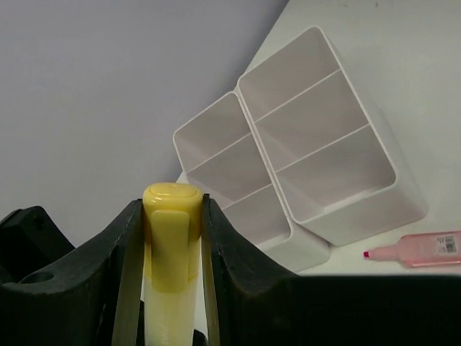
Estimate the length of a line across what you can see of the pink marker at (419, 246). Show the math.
Physical size: about 2.5 cm
Endpoints: (419, 234), (421, 265)
Apparent size = sqrt((421 - 419)^2 + (265 - 234)^2) = 31 px
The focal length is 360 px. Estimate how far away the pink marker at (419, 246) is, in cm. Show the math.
Distance from the camera = focal length * physical size / apparent size = 360 * 2.5 / 31 = 29.0 cm
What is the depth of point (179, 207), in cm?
13.2
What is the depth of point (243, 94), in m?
0.364
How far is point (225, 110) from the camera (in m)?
0.383
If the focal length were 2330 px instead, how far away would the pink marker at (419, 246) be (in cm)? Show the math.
Distance from the camera = focal length * physical size / apparent size = 2330 * 2.5 / 31 = 187.9 cm
